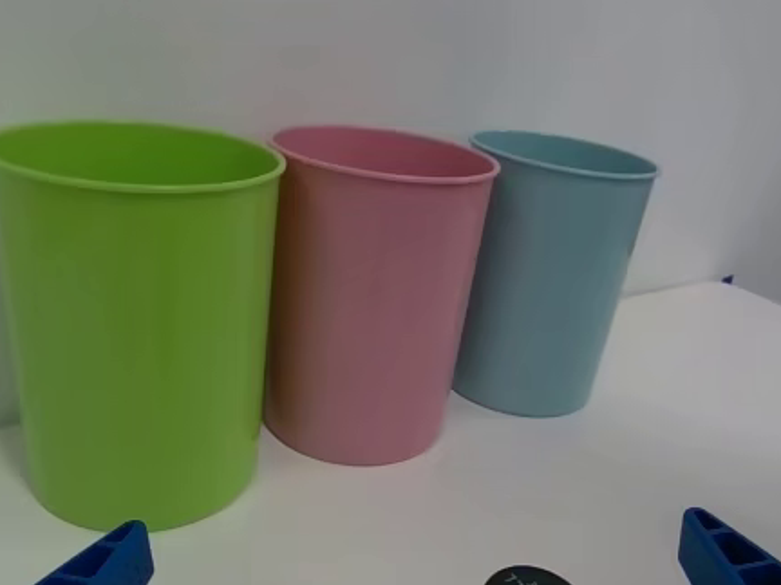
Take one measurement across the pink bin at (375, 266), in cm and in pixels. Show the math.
Actual span ≈ 26.7 cm
Edge pixels: (357, 462), (388, 130)
Span in pixels = √((388 − 357)² + (462 − 130)²) = 333 px
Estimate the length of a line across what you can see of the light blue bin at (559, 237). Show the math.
Actual span ≈ 26.4 cm
Edge pixels: (528, 413), (567, 138)
Span in pixels = √((567 − 528)² + (413 − 138)²) = 278 px
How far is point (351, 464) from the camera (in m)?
0.537
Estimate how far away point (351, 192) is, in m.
0.441
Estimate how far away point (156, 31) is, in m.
0.471
